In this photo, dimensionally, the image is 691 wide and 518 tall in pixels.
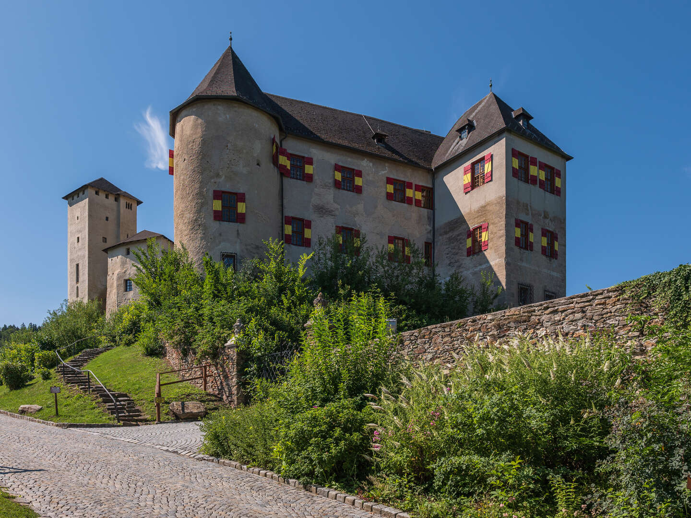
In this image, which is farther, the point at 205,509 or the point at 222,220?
the point at 222,220

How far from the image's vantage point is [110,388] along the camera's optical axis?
1889 cm

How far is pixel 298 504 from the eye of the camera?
294 inches

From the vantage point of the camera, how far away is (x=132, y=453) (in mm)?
10703

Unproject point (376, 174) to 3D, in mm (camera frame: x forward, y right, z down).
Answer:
(29484, 1613, -4346)

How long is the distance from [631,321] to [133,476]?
8150mm

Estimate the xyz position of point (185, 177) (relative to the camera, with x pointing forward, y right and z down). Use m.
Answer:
(25.62, -7.11, -3.65)

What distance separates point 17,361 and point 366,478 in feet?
81.7

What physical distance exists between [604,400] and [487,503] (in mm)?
1967

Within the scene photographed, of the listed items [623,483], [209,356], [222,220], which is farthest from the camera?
[222,220]

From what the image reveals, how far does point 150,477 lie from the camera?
8664 millimetres

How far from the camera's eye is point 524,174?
87.6 feet

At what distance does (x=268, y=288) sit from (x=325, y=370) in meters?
11.9

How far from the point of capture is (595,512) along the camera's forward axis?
20.0 feet

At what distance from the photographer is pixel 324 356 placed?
10328mm

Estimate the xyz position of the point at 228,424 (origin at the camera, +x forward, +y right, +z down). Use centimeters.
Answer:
(1077, -220, 310)

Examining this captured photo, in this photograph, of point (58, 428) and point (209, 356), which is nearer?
point (58, 428)

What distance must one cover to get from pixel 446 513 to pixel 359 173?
2350cm

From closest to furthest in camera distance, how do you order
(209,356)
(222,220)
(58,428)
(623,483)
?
(623,483) → (58,428) → (209,356) → (222,220)

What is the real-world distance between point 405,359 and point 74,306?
42.2m

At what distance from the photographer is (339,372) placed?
10.1 metres

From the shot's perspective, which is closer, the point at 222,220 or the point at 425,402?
the point at 425,402

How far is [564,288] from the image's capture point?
2769cm
